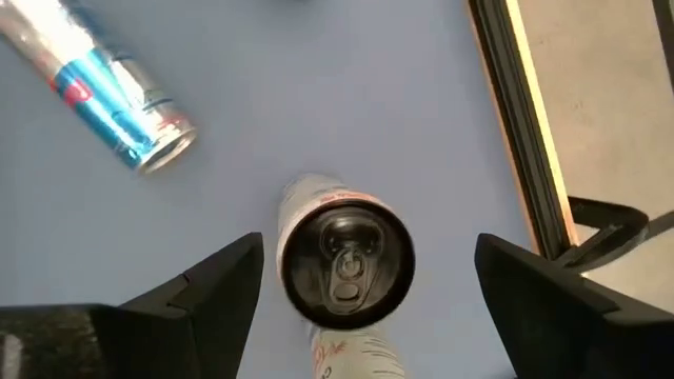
L/R offset to the can at (53,30) from the tips?
left by 177 mm
how far do the fingers have to go forward to get to the can at (53,30)
117 mm
How far is the can at (53,30) displaced vertically from the end effector's aim, in the end effector frame?
up by 74 mm
